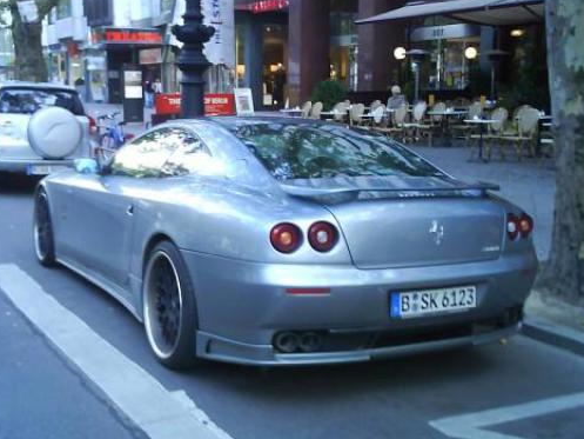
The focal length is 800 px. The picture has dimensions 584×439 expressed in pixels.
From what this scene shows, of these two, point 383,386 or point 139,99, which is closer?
point 383,386

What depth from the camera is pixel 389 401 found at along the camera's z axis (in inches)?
173

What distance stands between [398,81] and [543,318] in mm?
20273

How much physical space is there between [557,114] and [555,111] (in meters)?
0.04

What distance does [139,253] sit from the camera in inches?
207

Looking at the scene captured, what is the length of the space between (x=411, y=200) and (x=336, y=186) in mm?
431

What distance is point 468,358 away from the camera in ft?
16.7

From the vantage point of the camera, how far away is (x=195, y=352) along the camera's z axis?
15.0 ft

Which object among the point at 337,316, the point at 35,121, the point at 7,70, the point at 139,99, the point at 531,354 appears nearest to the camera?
the point at 337,316

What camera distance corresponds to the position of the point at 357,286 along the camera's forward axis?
4.06 metres

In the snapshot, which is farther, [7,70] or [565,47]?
[7,70]

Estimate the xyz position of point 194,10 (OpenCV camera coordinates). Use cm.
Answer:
(-140, -300, 1152)

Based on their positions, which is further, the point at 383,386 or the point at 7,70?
the point at 7,70

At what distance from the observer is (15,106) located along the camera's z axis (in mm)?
12122

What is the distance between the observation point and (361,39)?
25035 mm

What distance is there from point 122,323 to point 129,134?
46.5 feet

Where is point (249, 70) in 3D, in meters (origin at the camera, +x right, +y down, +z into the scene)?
(-1.87, -6.62, 35.57)

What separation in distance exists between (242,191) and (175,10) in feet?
110

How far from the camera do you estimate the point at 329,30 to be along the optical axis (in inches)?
1164

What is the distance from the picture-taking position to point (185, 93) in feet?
37.9

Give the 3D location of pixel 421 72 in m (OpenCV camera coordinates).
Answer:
(4.15, -4.72, 25.64)

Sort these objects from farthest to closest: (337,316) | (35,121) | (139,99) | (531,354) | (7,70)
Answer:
(7,70), (139,99), (35,121), (531,354), (337,316)

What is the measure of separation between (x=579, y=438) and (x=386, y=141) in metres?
2.47
